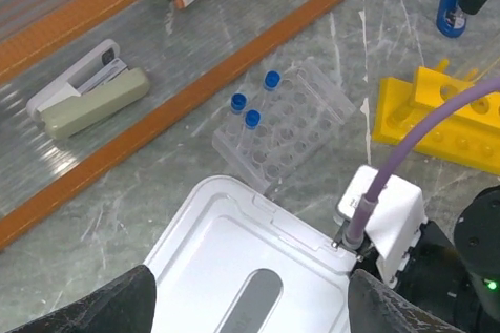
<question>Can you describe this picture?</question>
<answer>A robot gripper is over a grey work surface holding a white plastic tray or lid, a clear rack with blue-capped tubes, and a yellow rack.</answer>
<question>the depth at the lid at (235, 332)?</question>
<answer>The lid at (235, 332) has a depth from the camera of 43.3 centimeters.</answer>
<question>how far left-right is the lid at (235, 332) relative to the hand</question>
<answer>Seen from the wrist camera, the lid at (235, 332) is offset from the fingertips by 2.7 centimeters left.</answer>
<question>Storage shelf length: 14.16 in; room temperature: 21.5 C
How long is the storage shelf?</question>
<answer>14.16 in</answer>
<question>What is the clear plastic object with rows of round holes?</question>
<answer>A tube rack</answer>
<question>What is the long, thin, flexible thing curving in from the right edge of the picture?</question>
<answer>A purple cable or hose</answer>
